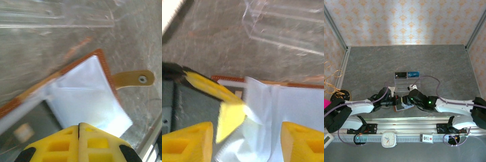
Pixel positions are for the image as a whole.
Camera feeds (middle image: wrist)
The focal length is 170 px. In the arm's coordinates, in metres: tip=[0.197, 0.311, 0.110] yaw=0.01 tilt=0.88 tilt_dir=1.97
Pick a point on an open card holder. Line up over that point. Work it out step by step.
Open card holder: at (308, 107)
Spot straight below the gripper: (283, 128)
Error right in the picture ≈ 0.027 m
Error up in the picture ≈ 0.020 m
Picture right, in the arm's axes = (cos(yaw), sin(yaw)) = (cos(0.01), sin(0.01)) = (1.000, 0.010)
Picture up, in the arm's axes = (-sin(yaw), cos(yaw)) = (-0.010, 1.000)
Move = error right * picture right + error up * picture up = 0.027 * (1.000, 0.010) + 0.020 * (-0.010, 1.000) = (0.027, 0.020) m
Goal = tip + move = (0.197, 0.311) + (0.027, 0.020) = (0.224, 0.331) m
Distance to move = sqrt(0.027^2 + 0.020^2) = 0.034 m
Lined up before the move (within 0.02 m)? 0.034 >= 0.02, so no
